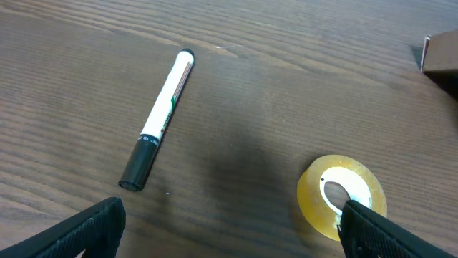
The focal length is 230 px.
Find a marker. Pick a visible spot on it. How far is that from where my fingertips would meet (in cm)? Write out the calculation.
Where the fingertips would meet: at (228, 211), depth ~ 9.5 cm
Marker: at (132, 181), depth ~ 15.4 cm
Ahead = object depth - fingertip depth = 15.4 - 9.5 = 5.9 cm
Right of the fingertips ~ -6.4 cm
Down from the fingertips ~ 0.1 cm
Straight-line distance = sqrt(ahead**2 + right**2 + down**2) = sqrt(5.9**2 + (-6.4)**2 + 0.1**2) = 8.7 cm
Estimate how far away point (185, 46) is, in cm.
24.7
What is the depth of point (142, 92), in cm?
20.8
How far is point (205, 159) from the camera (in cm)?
17.9
